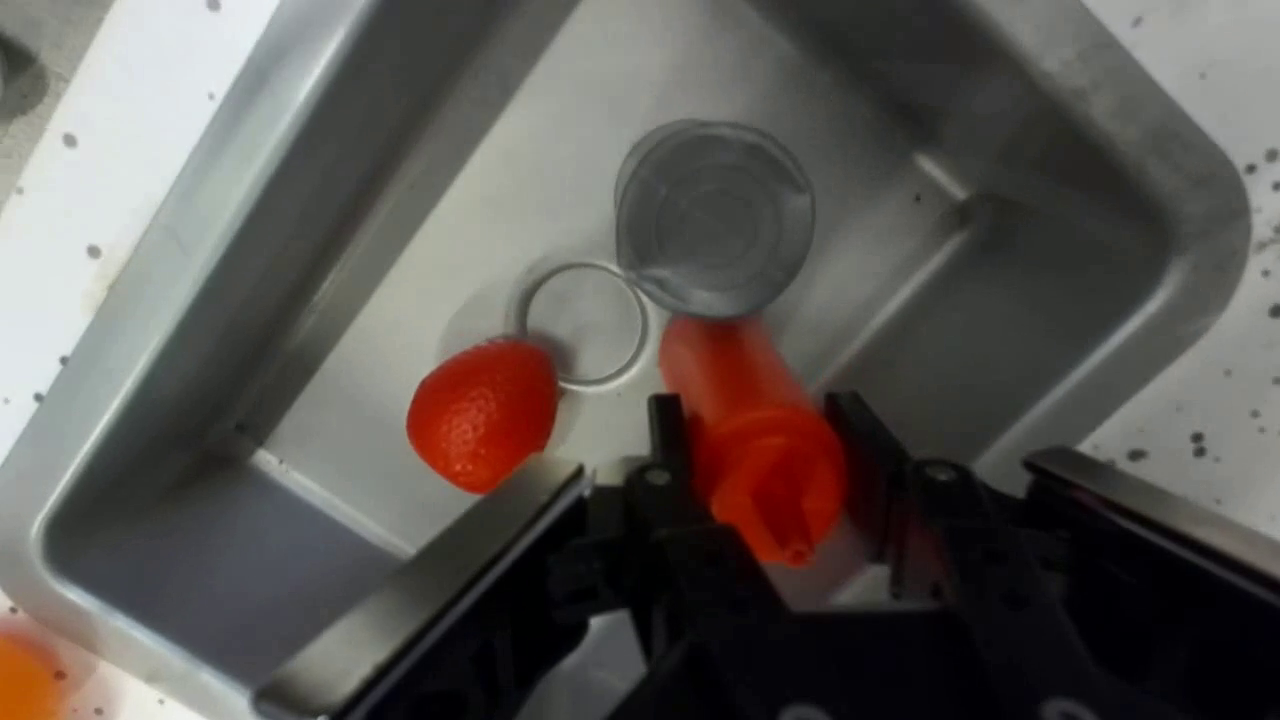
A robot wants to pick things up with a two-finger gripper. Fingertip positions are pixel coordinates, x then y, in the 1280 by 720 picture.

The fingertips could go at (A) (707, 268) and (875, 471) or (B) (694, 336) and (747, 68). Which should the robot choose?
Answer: B

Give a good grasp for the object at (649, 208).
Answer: [[587, 266], [832, 146]]

